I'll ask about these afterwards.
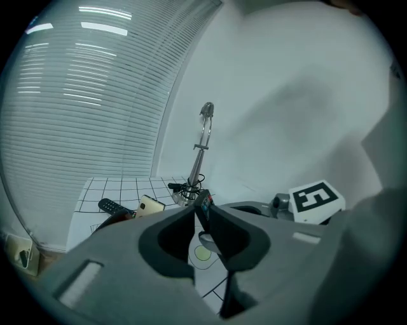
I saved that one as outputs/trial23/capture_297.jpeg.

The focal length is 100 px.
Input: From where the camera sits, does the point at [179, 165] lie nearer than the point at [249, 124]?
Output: No
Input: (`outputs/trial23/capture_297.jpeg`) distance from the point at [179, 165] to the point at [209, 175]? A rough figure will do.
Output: 193 millimeters
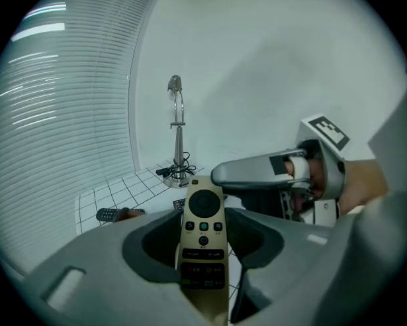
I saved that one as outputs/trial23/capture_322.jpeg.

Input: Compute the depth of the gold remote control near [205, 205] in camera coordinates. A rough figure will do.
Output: 101 millimeters
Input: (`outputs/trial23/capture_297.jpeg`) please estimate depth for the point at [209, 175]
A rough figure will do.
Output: 601 millimeters
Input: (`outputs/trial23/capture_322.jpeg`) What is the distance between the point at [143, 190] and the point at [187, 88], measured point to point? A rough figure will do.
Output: 581 millimeters
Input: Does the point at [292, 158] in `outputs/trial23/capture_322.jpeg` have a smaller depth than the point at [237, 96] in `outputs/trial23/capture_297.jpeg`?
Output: Yes
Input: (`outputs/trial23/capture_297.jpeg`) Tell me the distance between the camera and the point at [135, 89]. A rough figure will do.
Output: 323 millimeters
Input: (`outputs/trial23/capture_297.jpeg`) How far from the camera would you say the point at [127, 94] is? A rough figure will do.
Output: 311 millimeters
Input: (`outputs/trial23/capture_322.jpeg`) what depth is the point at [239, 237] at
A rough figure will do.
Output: 68 millimeters
